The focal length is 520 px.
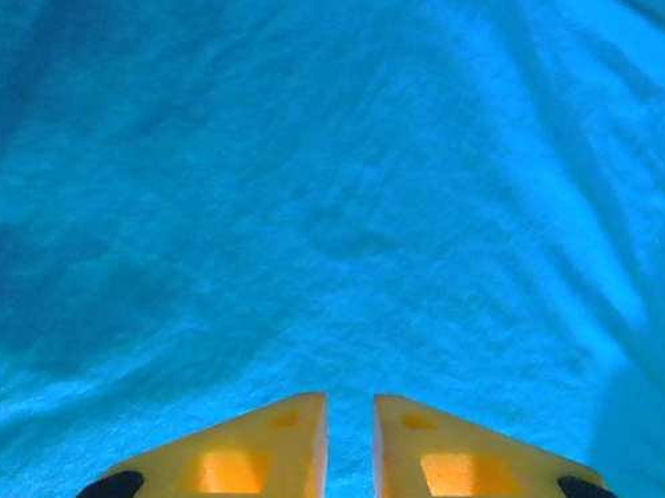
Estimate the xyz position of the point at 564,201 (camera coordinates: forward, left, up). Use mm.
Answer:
(250, -114, 23)

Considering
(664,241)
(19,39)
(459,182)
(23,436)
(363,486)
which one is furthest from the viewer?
(664,241)

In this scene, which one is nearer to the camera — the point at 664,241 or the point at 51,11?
the point at 51,11

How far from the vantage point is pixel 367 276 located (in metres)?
0.196

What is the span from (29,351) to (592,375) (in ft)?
0.992

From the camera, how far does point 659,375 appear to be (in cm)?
37.4

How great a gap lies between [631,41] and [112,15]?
0.749 feet

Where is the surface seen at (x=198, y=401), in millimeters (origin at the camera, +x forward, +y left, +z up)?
(174, 44, -51)

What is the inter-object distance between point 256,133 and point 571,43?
0.488 ft

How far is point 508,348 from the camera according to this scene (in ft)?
0.857

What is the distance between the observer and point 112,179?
140 mm

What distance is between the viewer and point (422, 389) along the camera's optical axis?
0.763 ft

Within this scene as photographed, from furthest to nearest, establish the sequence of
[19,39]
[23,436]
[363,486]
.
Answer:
[363,486]
[23,436]
[19,39]

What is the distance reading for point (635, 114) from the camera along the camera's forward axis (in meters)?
0.257

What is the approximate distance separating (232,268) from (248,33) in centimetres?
7.1

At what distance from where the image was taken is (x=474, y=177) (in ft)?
0.698

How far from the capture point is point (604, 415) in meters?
0.342

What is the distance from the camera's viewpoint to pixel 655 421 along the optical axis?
1.302 feet

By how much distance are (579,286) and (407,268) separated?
0.416 ft

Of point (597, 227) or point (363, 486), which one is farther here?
point (597, 227)

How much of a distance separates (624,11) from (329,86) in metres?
0.160

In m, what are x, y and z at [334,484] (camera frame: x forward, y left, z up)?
(0.224, -0.001, -0.101)
